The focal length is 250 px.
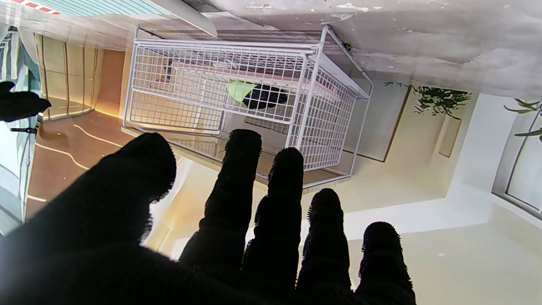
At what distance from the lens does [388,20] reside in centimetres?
21.8

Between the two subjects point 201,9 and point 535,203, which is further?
point 535,203

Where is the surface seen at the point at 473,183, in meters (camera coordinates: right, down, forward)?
(0.333, 0.051, 0.415)

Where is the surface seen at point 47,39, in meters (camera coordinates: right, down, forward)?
(-0.806, -0.406, 0.900)

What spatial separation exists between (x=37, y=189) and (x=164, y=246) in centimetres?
83.5

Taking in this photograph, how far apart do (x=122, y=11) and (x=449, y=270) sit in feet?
2.111

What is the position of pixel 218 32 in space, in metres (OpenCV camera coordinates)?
(-0.073, -0.167, 0.357)

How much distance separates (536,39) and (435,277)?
0.371 meters

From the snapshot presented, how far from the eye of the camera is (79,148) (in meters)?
0.995

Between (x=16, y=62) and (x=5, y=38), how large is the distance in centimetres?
16.9

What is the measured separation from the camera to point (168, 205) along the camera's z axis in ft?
2.375

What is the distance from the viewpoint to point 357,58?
0.338 meters

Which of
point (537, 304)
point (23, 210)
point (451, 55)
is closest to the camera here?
point (451, 55)

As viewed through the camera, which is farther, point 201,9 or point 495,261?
point 495,261

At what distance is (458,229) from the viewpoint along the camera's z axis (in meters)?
0.411

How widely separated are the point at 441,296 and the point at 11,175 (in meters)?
2.105

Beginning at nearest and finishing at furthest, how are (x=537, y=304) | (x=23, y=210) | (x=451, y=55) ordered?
(x=451, y=55) < (x=537, y=304) < (x=23, y=210)

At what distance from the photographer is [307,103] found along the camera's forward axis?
264mm

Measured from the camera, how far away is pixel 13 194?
142.1cm

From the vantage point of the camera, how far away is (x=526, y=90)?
310mm

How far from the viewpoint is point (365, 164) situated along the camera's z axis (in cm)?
48.5

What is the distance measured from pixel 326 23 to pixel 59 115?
1.211 metres

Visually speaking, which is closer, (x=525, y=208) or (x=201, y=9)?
(x=201, y=9)
